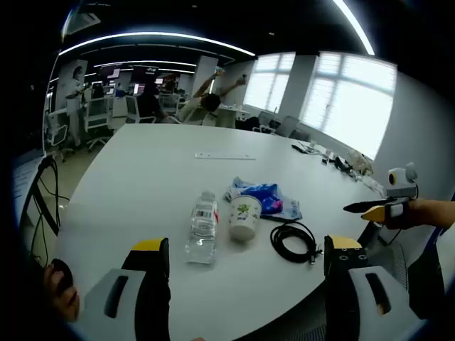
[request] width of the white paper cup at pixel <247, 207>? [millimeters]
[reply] 57 mm
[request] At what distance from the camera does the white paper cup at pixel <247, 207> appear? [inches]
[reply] 12.1 in
